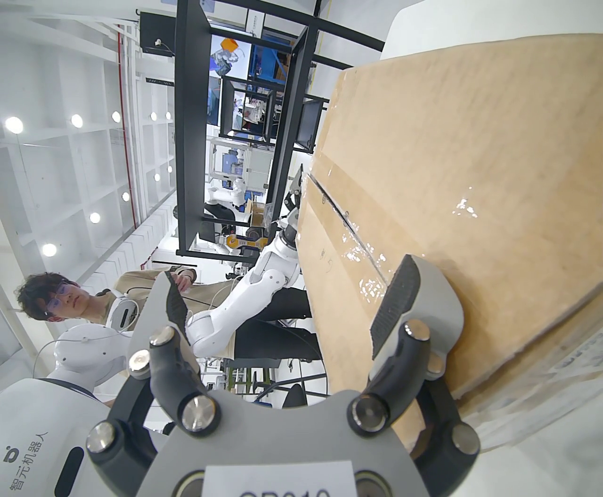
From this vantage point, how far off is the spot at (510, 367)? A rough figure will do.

Roughly 3 inches

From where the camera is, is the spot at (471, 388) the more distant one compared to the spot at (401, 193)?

No

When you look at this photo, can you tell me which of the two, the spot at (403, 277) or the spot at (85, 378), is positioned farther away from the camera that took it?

The spot at (85, 378)

